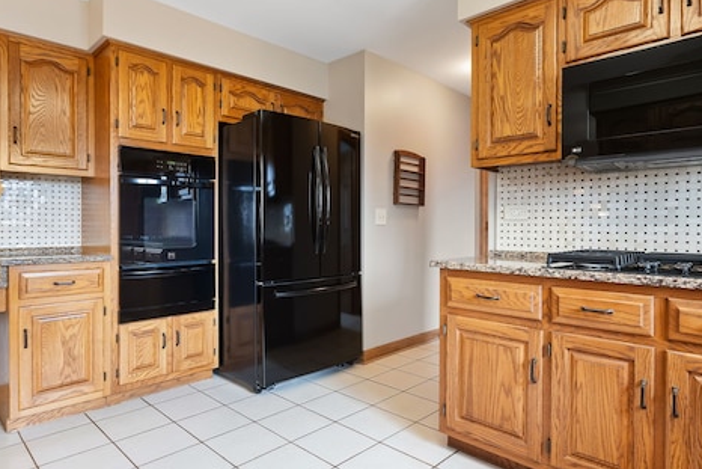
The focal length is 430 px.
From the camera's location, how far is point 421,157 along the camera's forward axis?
4128 millimetres

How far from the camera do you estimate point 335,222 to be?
10.8 ft

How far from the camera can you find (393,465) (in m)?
2.05

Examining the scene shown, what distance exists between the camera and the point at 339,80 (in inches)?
150

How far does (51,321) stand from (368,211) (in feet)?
7.64

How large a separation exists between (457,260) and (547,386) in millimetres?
699

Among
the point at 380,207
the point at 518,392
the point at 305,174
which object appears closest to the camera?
the point at 518,392

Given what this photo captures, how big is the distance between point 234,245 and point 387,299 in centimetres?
146

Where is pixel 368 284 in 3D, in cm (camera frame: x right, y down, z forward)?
(14, 42, 363)

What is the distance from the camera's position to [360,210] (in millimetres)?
3555

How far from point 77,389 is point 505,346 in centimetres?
242

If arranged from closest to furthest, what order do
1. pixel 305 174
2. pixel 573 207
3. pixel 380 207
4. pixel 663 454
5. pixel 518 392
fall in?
pixel 663 454 → pixel 518 392 → pixel 573 207 → pixel 305 174 → pixel 380 207

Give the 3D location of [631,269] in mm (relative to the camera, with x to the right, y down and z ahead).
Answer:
(1138, 141, 1812)

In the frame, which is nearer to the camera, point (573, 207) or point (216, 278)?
point (573, 207)

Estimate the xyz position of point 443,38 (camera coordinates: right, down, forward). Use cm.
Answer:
(71, -152, 339)

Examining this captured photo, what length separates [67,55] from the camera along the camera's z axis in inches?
108

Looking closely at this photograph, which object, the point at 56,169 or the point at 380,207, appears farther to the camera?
the point at 380,207

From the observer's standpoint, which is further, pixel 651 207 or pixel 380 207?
pixel 380 207

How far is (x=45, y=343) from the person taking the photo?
94.0 inches

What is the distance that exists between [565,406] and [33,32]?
350cm

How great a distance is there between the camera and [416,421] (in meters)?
2.53

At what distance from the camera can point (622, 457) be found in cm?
168

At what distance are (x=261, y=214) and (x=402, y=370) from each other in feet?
5.46
